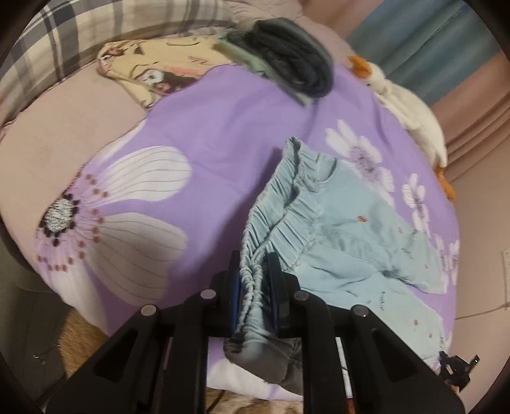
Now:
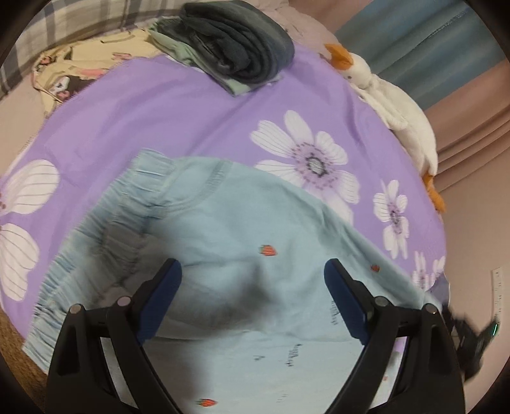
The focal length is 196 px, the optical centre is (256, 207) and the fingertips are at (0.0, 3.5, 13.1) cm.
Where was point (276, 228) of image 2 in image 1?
[362, 205]
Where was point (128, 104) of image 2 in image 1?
[240, 105]
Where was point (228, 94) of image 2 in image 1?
[298, 105]
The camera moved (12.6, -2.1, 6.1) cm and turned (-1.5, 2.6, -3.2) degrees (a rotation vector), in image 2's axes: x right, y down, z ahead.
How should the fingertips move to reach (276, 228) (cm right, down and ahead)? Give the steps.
In image 1: (362, 205)
Lens distortion: too large to triangulate
Estimated depth ≈ 18.4 cm
Right of the camera = (x - centre x) · depth / focal length = (276 - 256) · 18.4 / 196 = 1.9 cm
Down from the camera = (y - centre y) · depth / focal length = (228 - 207) · 18.4 / 196 = 2.0 cm
From the fingertips = (right, down, depth) - fingertips = (1.9, 2.0, 18.4) - (0.0, 3.5, 13.1) = (1.9, -1.5, 5.3) cm
Between the fingers? no
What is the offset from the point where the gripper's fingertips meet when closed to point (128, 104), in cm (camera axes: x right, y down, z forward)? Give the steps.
In image 1: (240, 105)
Lens distortion: too large to triangulate
Estimated depth ≈ 17.2 cm
Right of the camera ≈ -15.3 cm
Down from the camera ≈ -12.3 cm
From the fingertips = (right, down, depth) - fingertips = (-15.3, -12.3, 17.2) - (0.0, 3.5, 13.1) = (-15.3, -15.8, 4.1) cm
Between the fingers? no
